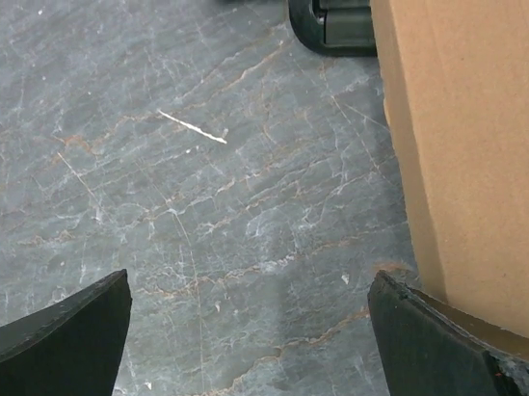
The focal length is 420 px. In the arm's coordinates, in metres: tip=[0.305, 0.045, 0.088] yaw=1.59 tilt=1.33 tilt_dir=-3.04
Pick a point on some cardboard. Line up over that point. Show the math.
Cardboard: pixel (523, 82)
Spot straight below the gripper: (296, 324)
Error right in the picture: about 0.100 m
Error up in the picture: about 0.058 m
Picture right, in the arm's axes = (cos(yaw), sin(yaw)) = (cos(1.59), sin(1.59)) = (-0.019, 1.000)
Picture up, in the arm's axes = (-sin(yaw), cos(yaw)) = (-1.000, -0.019)
Move = error right * picture right + error up * picture up = 0.100 * (-0.019, 1.000) + 0.058 * (-1.000, -0.019) = (-0.060, 0.099) m
New position = tip + move = (0.305, 0.045) + (-0.060, 0.099) = (0.245, 0.144) m
Distance to move = sqrt((-0.060)^2 + 0.099^2) = 0.116 m
Lined up before the move (within 0.02 m)? 0.116 >= 0.02, so no
